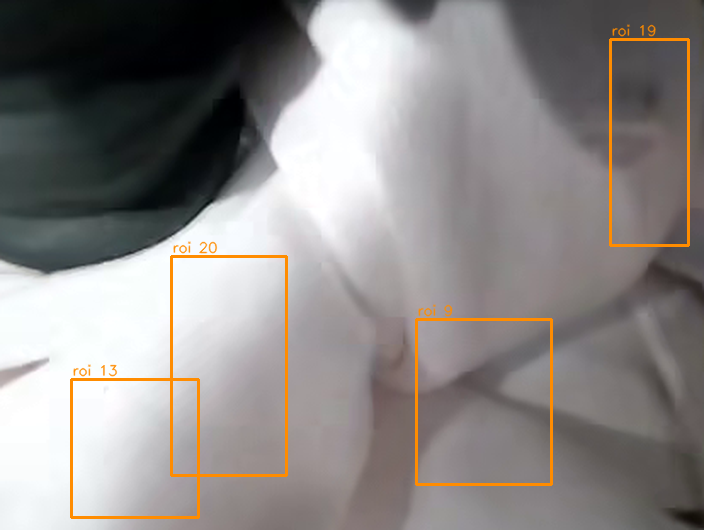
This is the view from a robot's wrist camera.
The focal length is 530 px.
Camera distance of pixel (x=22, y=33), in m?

Roughly 0.072 metres from the viewpoint.

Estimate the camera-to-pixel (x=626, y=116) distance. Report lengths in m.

Roughly 0.080 metres from the viewpoint.

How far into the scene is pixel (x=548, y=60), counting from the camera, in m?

Roughly 0.078 metres.

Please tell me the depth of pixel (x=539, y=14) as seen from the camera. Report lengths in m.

0.078 metres from the camera.

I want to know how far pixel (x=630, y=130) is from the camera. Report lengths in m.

Roughly 0.080 metres.

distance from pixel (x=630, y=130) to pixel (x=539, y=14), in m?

I'd say 0.020 metres.

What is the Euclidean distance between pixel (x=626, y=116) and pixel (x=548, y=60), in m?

0.014 metres

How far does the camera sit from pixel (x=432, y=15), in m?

Maybe 0.074 metres.

